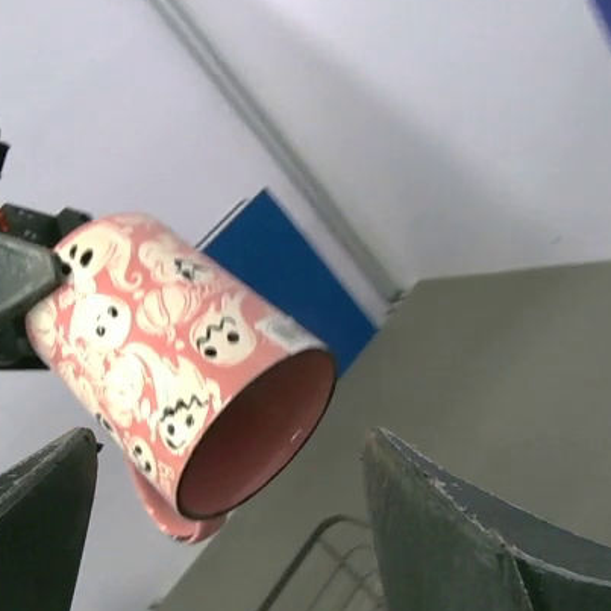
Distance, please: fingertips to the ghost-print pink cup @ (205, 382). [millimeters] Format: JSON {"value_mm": 53}
